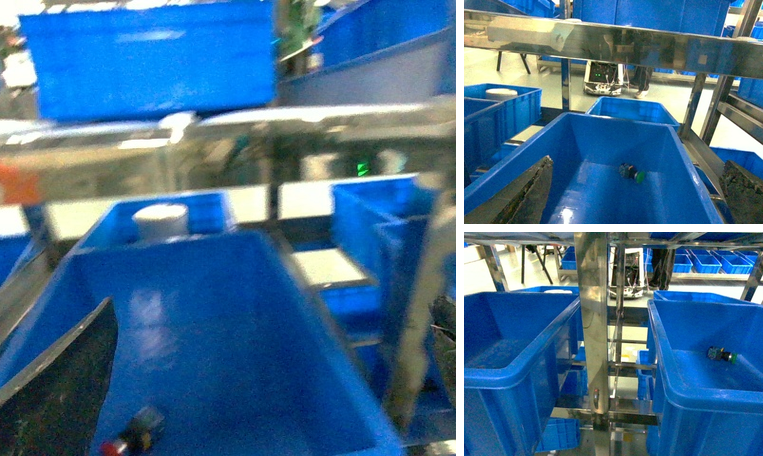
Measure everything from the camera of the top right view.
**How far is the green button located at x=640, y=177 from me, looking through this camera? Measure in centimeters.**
~60.8 cm.

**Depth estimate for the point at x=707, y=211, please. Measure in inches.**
~11.0 in.

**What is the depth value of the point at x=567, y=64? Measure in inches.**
~38.7 in.

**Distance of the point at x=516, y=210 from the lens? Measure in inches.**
~2.7 in.

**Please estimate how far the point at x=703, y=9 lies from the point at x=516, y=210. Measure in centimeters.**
~65.3 cm.

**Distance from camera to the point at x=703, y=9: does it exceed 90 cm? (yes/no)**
No.

